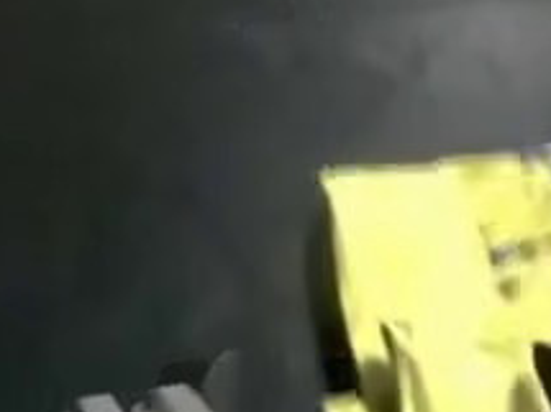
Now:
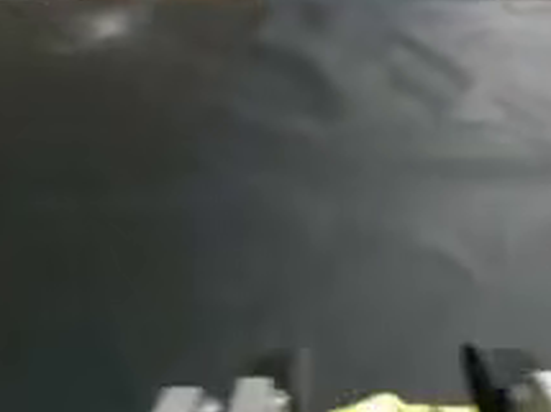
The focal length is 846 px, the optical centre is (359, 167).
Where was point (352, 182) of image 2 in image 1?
[301, 20]
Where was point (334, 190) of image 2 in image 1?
[287, 27]
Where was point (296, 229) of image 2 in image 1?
[256, 58]
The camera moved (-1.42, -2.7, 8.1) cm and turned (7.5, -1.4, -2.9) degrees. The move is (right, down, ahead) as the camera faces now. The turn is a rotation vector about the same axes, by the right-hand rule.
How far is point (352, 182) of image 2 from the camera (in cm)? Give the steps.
Same point in image 1: (301, 20)
Lens distortion: small
Without the rotation = (301, 20) rotated by (-7.5, 1.4, 2.9) degrees = (327, 130)
Shift in y = 130 - 182 = -52 px
Pixels from centre = 130 - 167 = -37 px
Depth = (focal length * move down - pixels from centre * move ahead) / shift = (846 * (-2.7) - (-37) * 8.1) / (-52) = (-2284.2 - (-299.7)) / (-52) = -1984.5 / (-52) = 38.2 cm
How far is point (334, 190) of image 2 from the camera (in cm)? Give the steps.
Same point in image 1: (287, 27)
Lens distortion: small
Without the rotation = (287, 27) rotated by (-7.5, 1.4, 2.9) degrees = (313, 136)
Shift in y = 136 - 190 = -54 px
Pixels from centre = 136 - 167 = -31 px
Depth = (focal length * move down - pixels from centre * move ahead) / shift = (846 * (-2.7) - (-31) * 8.1) / (-54) = (-2284.2 - (-251.1)) / (-54) = -2033.1 / (-54) = 37.6 cm
